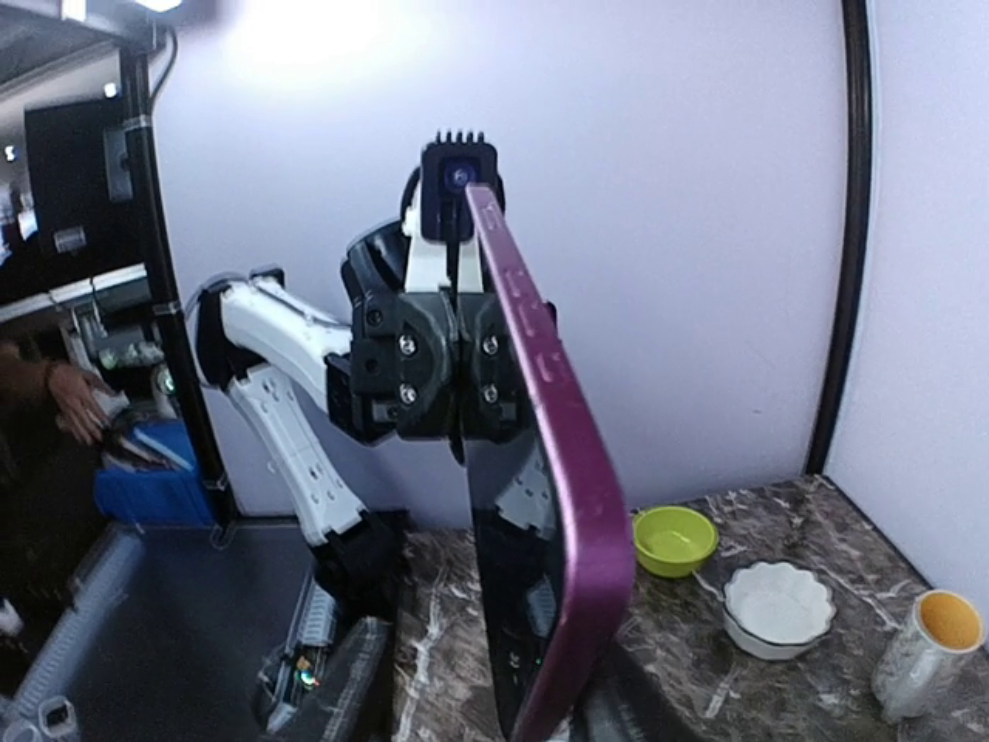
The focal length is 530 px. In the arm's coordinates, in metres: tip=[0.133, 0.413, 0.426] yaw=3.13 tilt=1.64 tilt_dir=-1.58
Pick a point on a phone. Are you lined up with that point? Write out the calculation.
Phone: at (558, 444)
Spot straight below the gripper: below the picture
Offset right in the picture: about 0.011 m
Offset up in the picture: about -0.011 m (as if seen from straight overhead; perspective puts the point's pixel above the landing spot)
Picture right, in the arm's axes = (cos(yaw), sin(yaw)) = (cos(3.13), sin(3.13)) = (-1.000, 0.012)
Picture up, in the arm's axes = (-sin(yaw), cos(yaw)) = (-0.012, -1.000)
Move = offset right * picture right + offset up * picture up = 0.011 * (-1.000, 0.012) + (-0.011) * (-0.012, -1.000) = (-0.011, 0.011) m
Goal = tip + move = (0.133, 0.413) + (-0.011, 0.011) = (0.122, 0.424) m
Length of the move = sqrt((-0.011)^2 + 0.011^2) = 0.016 m
Lined up (within 0.02 m)? 0.016 < 0.02, so yes
